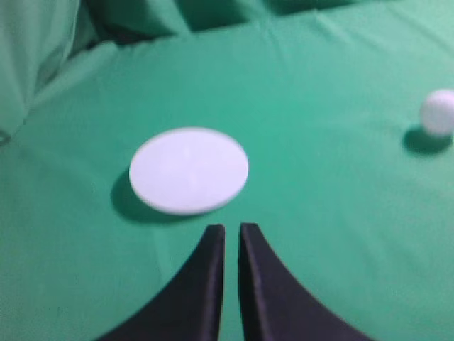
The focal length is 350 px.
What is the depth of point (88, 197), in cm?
34.8
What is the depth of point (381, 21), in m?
0.589
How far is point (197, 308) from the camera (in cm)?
7.0
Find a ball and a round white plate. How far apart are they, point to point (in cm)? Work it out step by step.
Ball: at (437, 109), depth: about 33.1 cm
Round white plate: at (188, 170), depth: about 35.1 cm
Gap across the image: about 24.3 cm
Depth gap = 35.1 - 33.1 = 2.0 cm
Straight-line distance = sqrt(gap across the image^2 + depth gap^2) = sqrt(24.3^2 + 2.0^2) = 24.4 cm
